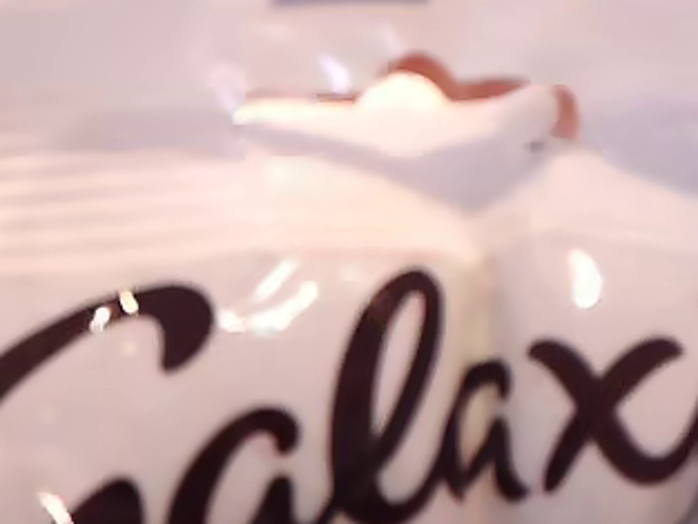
Tell me how far into the scene the spot at <627, 52> sits, measured from the camera. Reply in plain English.
The camera is 0.079 m from the spot at <627, 52>.
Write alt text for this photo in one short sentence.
A blurry close-up of a glossy cream packet with large dark brown script lettering and a crinkled top edge.
Find the depth of the cream Galaxy bag at pixel <268, 395>. Reply in plain English.
I'd estimate 0.067 m.
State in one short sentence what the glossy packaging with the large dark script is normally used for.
It is normally used to hold and protect a product, such as food, until it is opened.
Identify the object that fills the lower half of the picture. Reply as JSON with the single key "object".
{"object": "shiny cream packet with dark brown lettering"}
